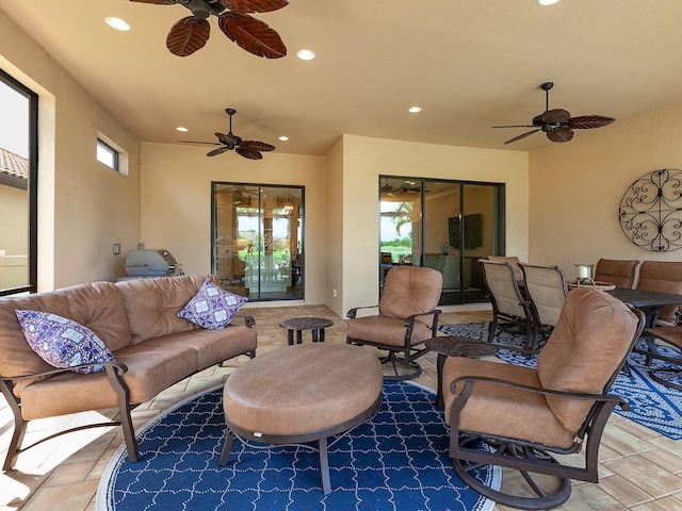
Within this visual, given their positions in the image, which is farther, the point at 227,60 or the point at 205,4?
the point at 227,60

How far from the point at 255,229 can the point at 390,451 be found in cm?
549

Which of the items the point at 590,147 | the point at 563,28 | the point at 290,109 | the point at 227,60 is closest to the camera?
the point at 563,28

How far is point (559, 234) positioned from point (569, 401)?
5.36 meters

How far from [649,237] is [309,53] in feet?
16.8

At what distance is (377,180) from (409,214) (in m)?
0.99

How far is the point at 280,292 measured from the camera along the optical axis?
22.9 ft

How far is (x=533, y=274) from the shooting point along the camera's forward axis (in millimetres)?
3412

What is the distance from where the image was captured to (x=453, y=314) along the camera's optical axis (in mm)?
5953

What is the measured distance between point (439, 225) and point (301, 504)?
550 centimetres

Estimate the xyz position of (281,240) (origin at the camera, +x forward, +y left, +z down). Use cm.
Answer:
(691, 125, -33)

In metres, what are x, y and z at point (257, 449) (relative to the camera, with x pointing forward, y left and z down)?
(1.96, 0.50, 1.17)

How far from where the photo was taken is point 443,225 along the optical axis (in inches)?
250

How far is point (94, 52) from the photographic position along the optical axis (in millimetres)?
3135

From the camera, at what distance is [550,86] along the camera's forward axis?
378 cm

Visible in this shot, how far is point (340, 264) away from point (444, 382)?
3.83 m

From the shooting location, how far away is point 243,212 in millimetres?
6664

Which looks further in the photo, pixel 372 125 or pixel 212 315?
pixel 372 125

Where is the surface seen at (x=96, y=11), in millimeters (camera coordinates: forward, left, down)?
(2596, 1946, -1946)

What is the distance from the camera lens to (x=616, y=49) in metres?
3.09

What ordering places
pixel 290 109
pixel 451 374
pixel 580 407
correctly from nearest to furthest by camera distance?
pixel 580 407, pixel 451 374, pixel 290 109

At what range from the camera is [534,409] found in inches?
60.7
